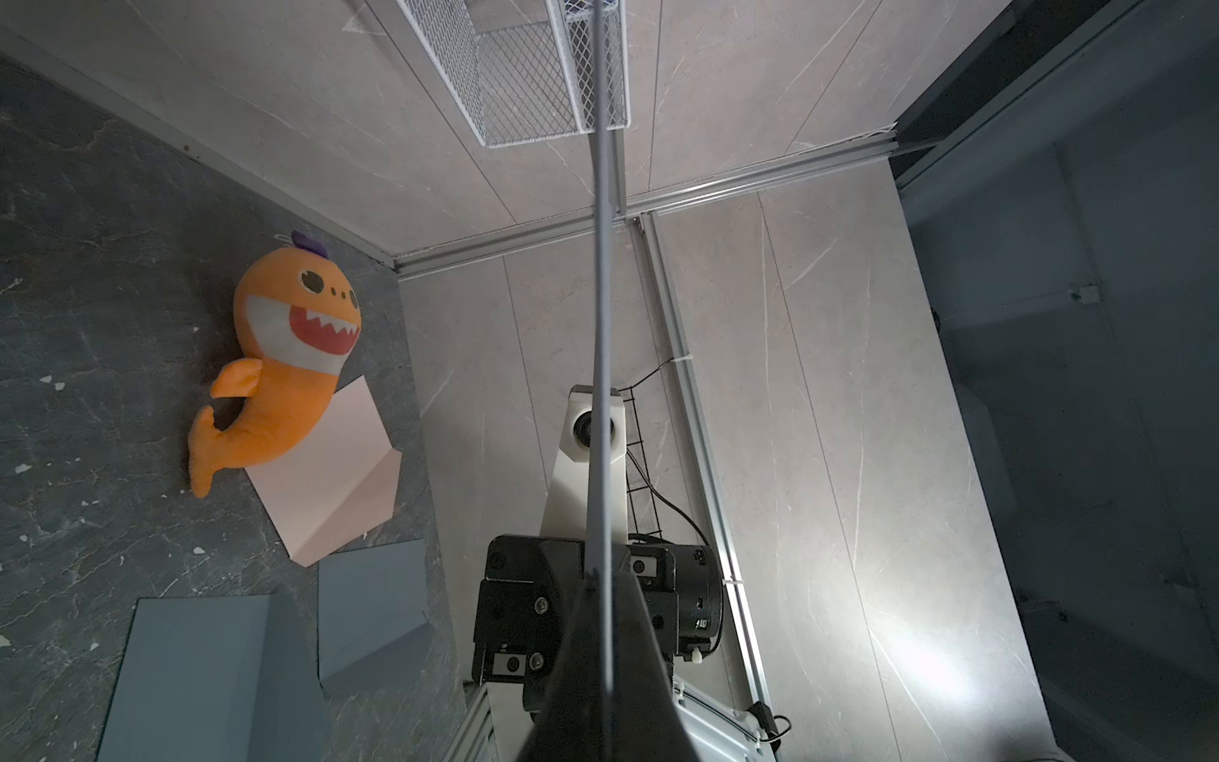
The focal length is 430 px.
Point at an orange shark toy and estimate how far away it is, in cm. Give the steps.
Position in the image: (291, 369)
Edges: (230, 469), (324, 250)
Apparent size = sqrt((324 - 230)**2 + (469 - 250)**2) = 238 px
Real size ~ 21.3 cm
Distance from the camera = focal length * real size / apparent size = 430 * 21.3 / 238 = 38.5 cm
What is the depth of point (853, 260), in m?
0.784
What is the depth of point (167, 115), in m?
0.401
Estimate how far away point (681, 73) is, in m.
0.511
